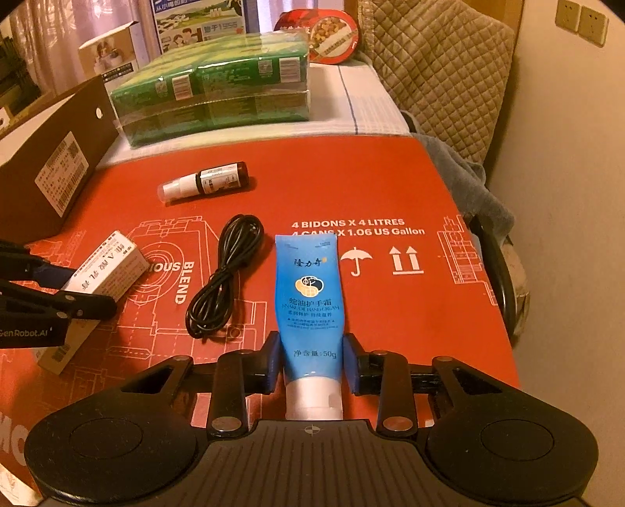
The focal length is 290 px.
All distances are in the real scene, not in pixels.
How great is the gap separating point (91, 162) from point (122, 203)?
14.3 centimetres

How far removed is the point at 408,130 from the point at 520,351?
755 mm

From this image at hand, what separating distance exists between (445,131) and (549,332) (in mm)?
613

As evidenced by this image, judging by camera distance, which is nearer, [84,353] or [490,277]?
[84,353]

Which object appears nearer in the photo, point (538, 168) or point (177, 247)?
point (177, 247)

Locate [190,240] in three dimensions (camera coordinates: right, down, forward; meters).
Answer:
(-0.103, -0.024, 0.230)

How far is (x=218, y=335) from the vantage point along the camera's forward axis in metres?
0.179

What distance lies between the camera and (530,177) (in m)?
0.605

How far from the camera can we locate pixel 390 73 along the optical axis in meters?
0.552

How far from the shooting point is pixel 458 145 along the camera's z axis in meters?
0.696

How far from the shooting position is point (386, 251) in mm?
215

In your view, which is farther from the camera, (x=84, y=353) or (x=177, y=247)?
(x=177, y=247)

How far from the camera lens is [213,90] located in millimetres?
289

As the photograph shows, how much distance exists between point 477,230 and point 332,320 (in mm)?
208

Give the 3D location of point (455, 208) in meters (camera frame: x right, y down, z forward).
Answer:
(0.132, -0.056, 0.243)

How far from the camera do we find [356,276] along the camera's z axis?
0.665 ft

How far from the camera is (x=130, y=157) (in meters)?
0.325
